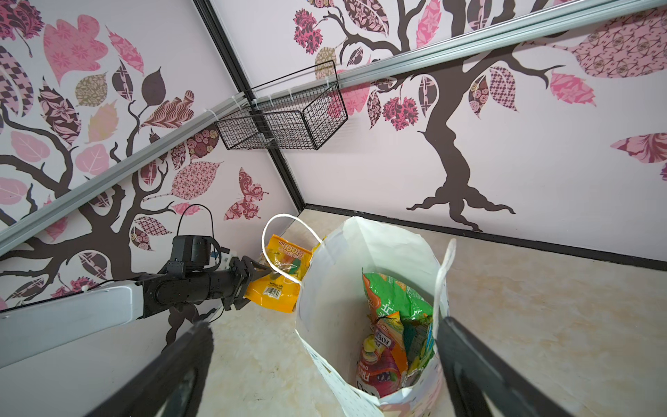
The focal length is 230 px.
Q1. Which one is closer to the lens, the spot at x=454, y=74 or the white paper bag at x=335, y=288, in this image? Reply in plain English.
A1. The nearer one is the white paper bag at x=335, y=288.

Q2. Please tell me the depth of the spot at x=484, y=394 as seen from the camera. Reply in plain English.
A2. I'd say 7.5 cm.

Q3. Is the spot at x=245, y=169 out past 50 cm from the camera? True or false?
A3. True.

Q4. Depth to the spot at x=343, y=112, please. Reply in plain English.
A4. Roughly 63.5 cm from the viewpoint.

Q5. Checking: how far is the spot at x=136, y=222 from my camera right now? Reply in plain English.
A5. Depth: 59.6 cm.

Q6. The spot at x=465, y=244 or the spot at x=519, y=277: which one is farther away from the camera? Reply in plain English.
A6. I think the spot at x=465, y=244.

